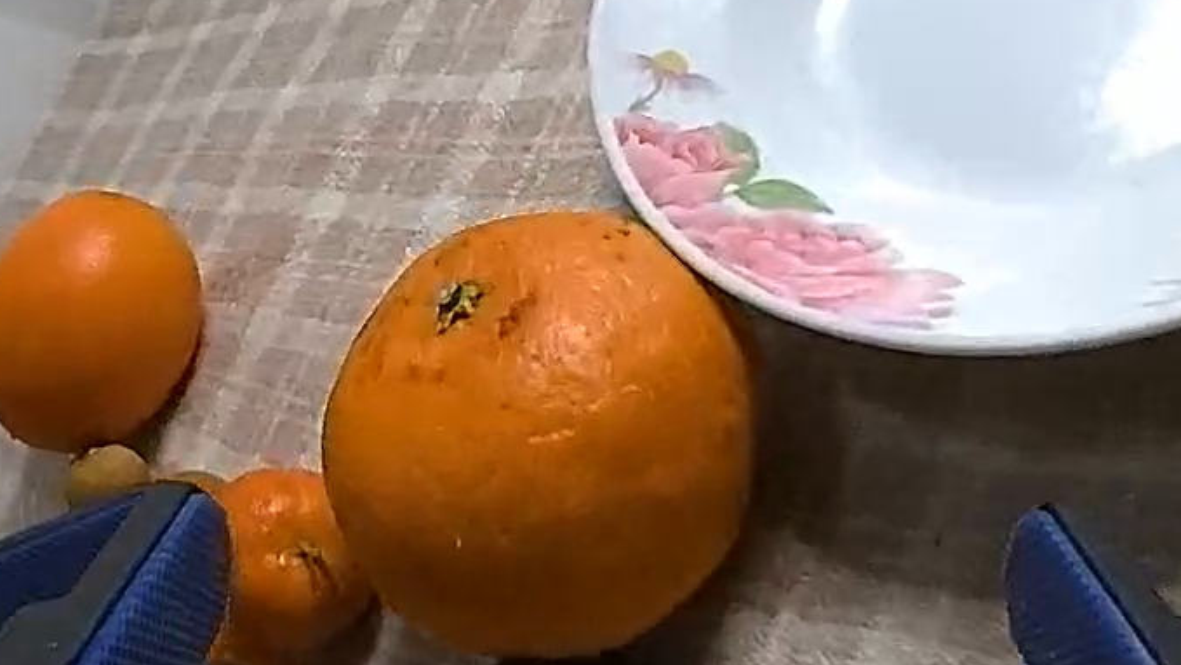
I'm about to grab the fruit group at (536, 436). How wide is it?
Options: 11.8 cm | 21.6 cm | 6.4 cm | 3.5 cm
6.4 cm
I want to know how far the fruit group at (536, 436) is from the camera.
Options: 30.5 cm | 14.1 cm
14.1 cm
